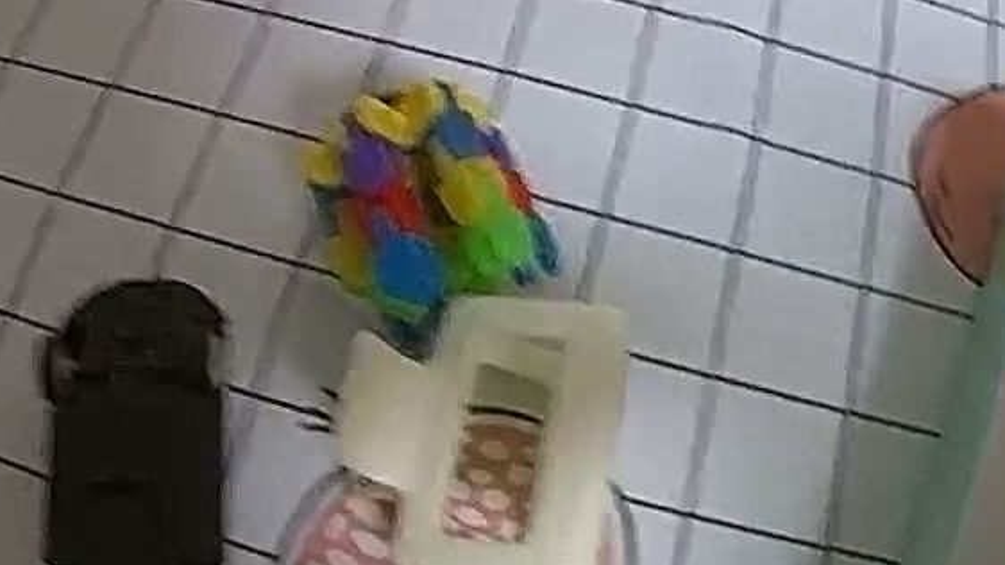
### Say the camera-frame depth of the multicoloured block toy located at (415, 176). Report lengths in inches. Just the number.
7.7

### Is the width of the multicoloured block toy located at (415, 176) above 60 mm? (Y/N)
N.

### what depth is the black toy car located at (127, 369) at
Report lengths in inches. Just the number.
7.2

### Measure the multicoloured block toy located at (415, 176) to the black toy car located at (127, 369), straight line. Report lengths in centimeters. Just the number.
6.3

